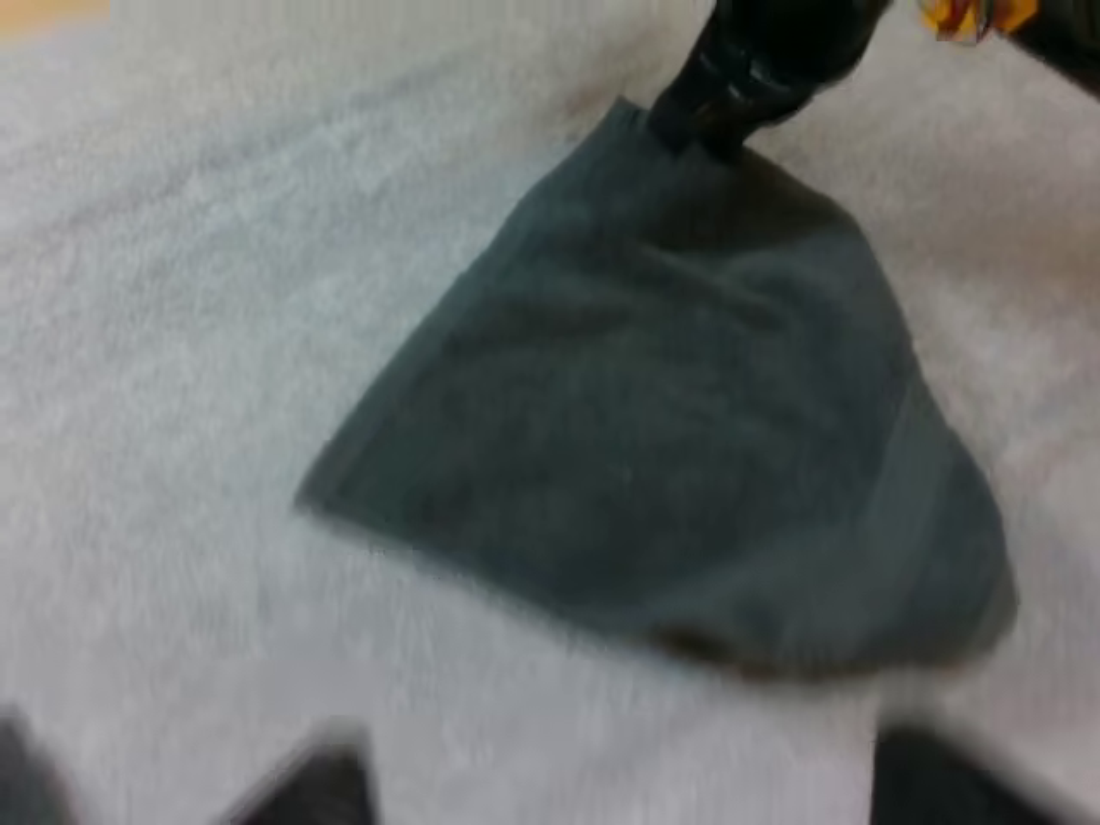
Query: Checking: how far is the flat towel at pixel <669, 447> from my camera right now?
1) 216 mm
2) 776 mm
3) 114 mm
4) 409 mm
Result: 4)
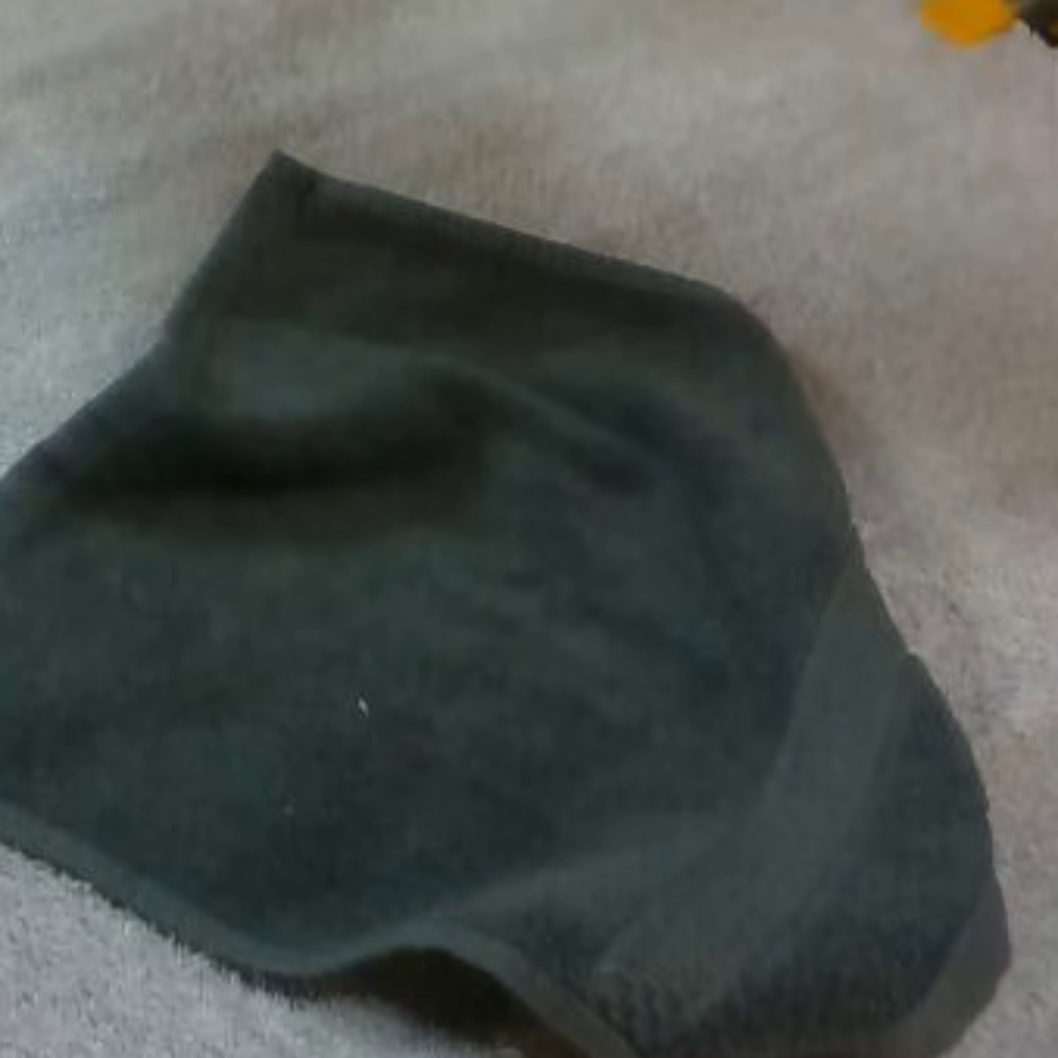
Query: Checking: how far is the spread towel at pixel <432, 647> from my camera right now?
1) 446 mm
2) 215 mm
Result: 1)
